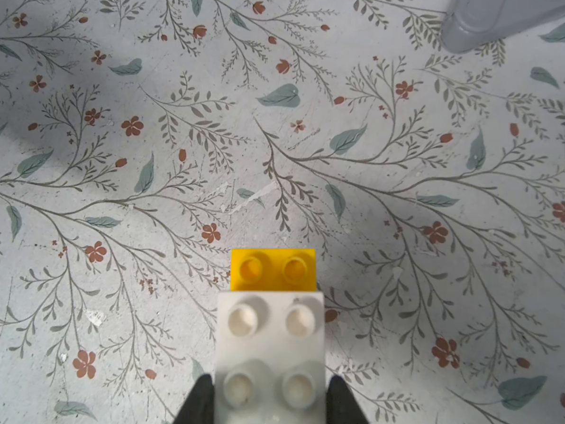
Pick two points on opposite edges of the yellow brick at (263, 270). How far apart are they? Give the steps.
True size: about 2.8 cm
Edge pixels: (231, 270), (315, 270)
Apparent size = 315 - 231 = 84 px
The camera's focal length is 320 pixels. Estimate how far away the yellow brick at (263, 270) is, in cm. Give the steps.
Distance from the camera = focal length * true size / apparent size = 320 * 2.8 / 84 = 10.7 cm
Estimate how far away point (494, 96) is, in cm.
24.5
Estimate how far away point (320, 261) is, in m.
0.23
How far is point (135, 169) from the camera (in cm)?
25.0
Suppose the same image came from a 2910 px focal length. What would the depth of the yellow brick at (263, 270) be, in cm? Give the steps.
Distance from the camera = focal length * true size / apparent size = 2910 * 2.8 / 84 = 97.0 cm
